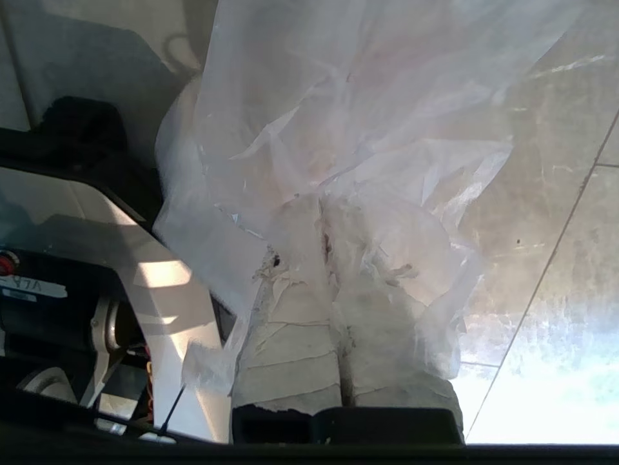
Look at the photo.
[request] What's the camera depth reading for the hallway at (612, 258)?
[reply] 0.66 metres.
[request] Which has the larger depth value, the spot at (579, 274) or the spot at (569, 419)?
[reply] The spot at (569, 419).
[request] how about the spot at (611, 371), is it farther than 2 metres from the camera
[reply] No.
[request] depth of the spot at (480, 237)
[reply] 0.66 metres.
